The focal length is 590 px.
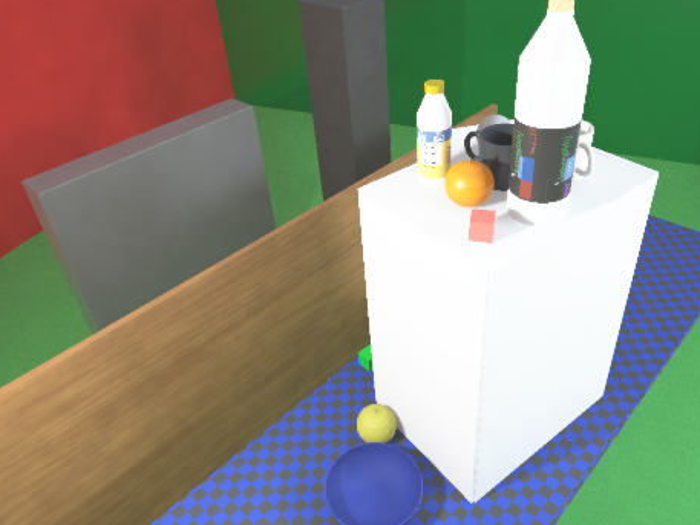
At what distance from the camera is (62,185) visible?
179.7cm

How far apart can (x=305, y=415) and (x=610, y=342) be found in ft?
2.13

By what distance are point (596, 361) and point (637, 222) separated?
1.044ft

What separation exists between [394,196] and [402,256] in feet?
0.32

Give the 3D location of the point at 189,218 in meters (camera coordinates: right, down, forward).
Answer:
(-0.591, -0.165, 2.176)

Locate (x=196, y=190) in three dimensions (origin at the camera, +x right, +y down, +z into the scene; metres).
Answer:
(-0.558, -0.264, 2.151)

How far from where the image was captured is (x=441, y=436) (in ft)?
3.59

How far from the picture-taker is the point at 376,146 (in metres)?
2.28

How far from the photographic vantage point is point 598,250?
3.058ft

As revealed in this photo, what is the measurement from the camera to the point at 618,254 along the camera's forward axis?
98.6 centimetres

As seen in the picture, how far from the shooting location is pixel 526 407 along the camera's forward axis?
1049mm

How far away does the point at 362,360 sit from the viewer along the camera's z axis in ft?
4.53

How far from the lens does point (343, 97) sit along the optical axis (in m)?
2.09

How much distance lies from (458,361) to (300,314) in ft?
2.64

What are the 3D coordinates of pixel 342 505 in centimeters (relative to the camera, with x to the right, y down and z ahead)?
(-1.3, 44.9, 111.2)

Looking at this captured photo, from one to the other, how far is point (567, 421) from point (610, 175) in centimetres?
53.8

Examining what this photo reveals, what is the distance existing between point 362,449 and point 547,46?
31.76 inches

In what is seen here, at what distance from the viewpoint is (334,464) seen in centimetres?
113.3
